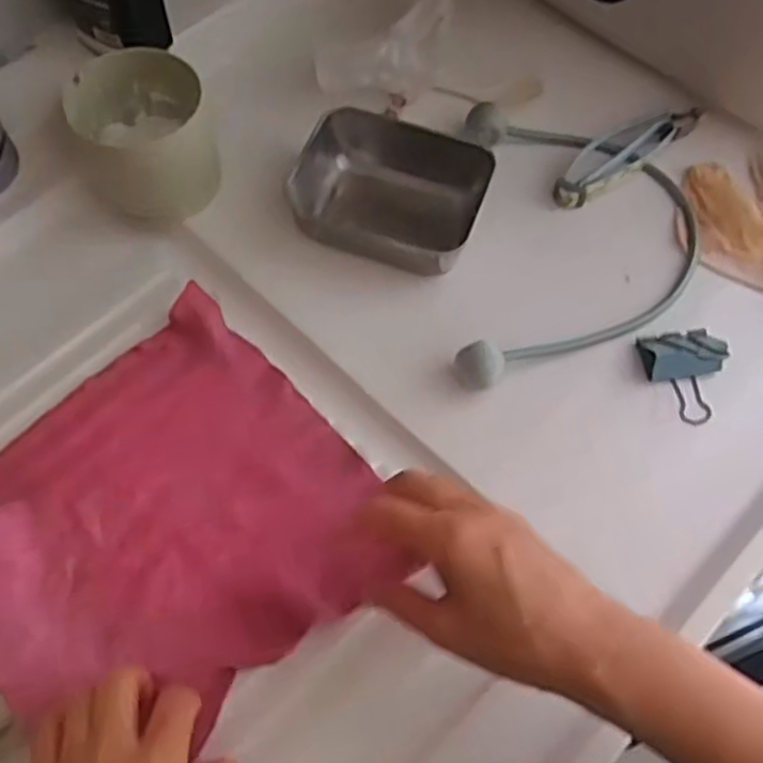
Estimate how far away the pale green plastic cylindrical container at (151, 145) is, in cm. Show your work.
Edges: (141, 47), (141, 218)
Real size ≈ 12.4 cm
Size in pixels = 218 − 47 = 171 px
Focal length ≈ 790 px
Distance = focal length × real size / size in pixels = 790 × 12.4 / 171 = 57.3 cm
